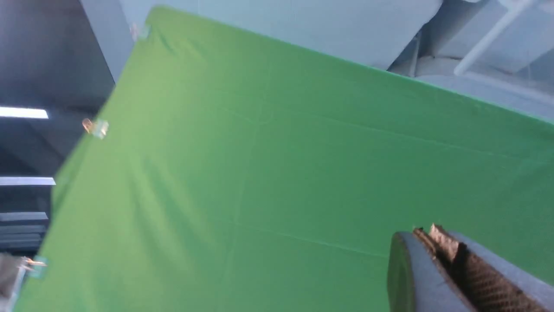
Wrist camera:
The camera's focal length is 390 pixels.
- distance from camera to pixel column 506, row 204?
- About 0.737m
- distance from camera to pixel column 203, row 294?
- About 0.606m
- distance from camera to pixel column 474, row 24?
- About 1.859m
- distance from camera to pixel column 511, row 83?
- About 1.896m
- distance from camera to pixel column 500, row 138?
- About 0.785m
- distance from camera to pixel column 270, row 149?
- About 0.715m
